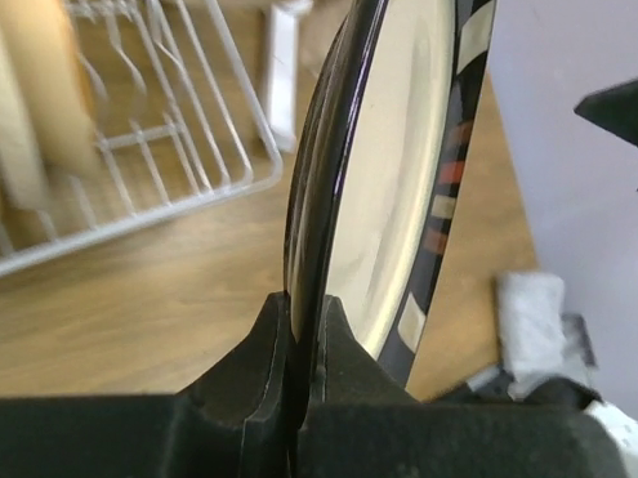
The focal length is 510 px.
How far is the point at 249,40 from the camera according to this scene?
1.746 feet

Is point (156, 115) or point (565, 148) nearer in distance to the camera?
point (156, 115)

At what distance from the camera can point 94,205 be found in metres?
0.406

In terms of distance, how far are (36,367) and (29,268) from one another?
0.239ft

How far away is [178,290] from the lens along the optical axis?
44.0cm

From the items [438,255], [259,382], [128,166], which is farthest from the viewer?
[128,166]

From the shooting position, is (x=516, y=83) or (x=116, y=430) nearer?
(x=116, y=430)

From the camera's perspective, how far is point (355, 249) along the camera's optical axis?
0.611 ft

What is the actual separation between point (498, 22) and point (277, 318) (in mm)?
851

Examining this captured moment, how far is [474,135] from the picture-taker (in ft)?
2.457

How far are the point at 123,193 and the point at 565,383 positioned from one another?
493 mm

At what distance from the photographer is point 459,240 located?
2.235ft

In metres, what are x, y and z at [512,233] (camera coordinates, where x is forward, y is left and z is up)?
(0.763, -0.295, 0.008)

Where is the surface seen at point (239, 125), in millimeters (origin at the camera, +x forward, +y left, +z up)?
(506, 79, 113)

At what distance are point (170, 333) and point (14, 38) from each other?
0.264 metres

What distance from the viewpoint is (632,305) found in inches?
29.16

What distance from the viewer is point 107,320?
401mm

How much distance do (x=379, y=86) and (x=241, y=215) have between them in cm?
33.7

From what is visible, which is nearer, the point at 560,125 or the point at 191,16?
the point at 191,16

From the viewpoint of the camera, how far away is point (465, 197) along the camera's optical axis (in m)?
0.709

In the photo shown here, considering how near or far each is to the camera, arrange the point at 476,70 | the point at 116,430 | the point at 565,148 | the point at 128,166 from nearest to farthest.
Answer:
the point at 116,430 < the point at 476,70 < the point at 128,166 < the point at 565,148

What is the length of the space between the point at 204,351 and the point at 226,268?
0.253 ft

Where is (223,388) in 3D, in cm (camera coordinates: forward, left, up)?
(8.1, 1.5, -2.4)
